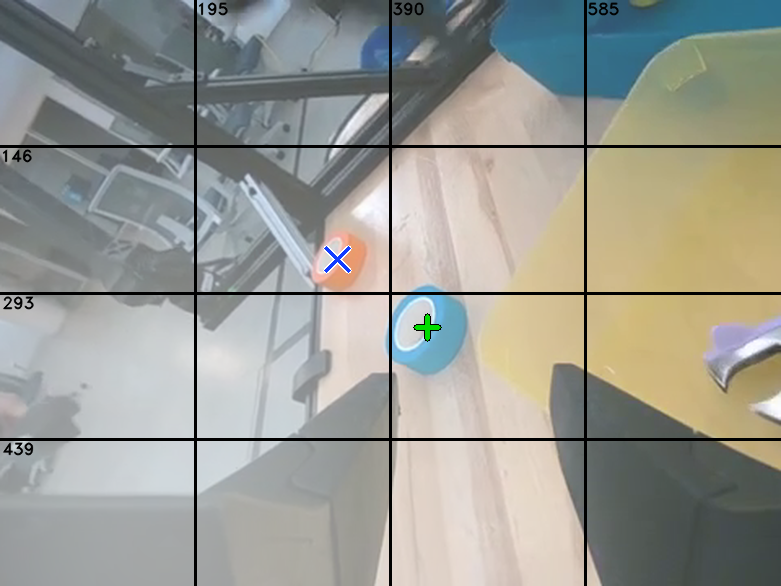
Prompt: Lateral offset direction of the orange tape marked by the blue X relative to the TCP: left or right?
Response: left

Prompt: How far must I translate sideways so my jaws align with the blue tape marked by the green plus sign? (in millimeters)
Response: left by 8 millimeters

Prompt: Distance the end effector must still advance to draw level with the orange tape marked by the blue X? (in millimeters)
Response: around 414 millimeters

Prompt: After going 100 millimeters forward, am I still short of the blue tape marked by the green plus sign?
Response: yes

